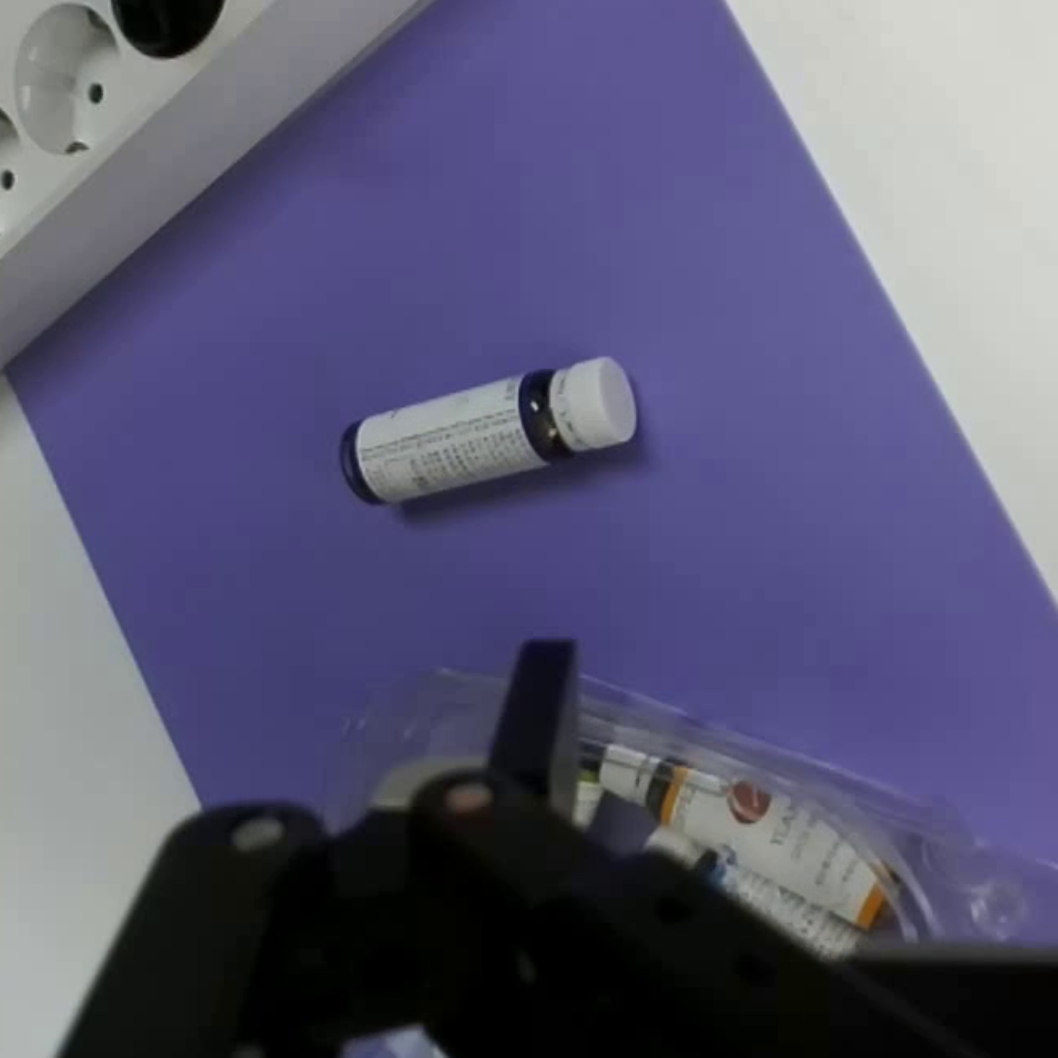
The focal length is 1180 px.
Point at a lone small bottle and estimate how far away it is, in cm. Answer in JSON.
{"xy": [483, 430], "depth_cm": 29.5}
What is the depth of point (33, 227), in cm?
32.8
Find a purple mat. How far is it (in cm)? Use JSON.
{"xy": [675, 260], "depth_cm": 30.0}
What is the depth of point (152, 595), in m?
0.372
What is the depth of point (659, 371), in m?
0.304
